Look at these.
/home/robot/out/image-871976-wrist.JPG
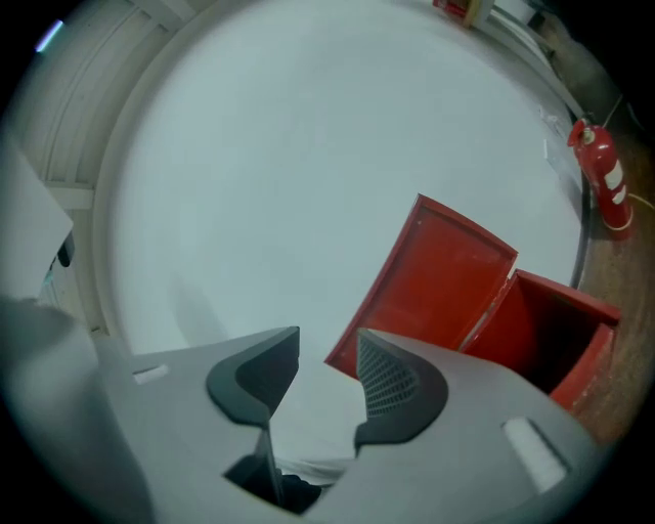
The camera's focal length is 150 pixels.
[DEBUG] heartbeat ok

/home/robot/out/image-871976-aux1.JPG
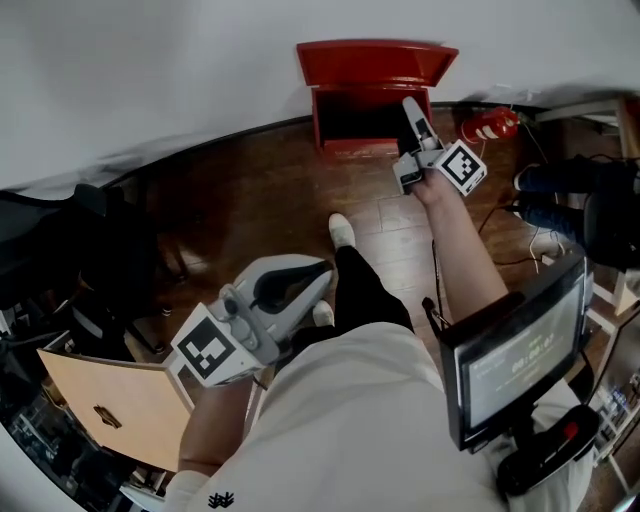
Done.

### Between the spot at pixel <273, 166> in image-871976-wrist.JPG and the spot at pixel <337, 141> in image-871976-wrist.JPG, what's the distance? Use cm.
10.2 centimeters

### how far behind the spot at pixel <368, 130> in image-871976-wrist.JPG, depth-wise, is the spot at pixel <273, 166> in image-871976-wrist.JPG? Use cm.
4.1 centimeters

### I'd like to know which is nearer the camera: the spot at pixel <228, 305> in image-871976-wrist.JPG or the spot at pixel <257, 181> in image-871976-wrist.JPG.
the spot at pixel <257, 181> in image-871976-wrist.JPG

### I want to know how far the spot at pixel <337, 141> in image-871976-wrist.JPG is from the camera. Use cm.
18.3 centimeters

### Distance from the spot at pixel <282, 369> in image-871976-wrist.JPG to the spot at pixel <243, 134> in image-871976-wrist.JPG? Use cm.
35.1 centimeters

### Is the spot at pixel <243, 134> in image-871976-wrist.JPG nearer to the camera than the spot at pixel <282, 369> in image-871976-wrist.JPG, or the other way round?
the spot at pixel <282, 369> in image-871976-wrist.JPG

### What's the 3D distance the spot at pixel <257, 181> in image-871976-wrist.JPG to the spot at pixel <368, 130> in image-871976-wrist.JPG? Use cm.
18.3 centimeters

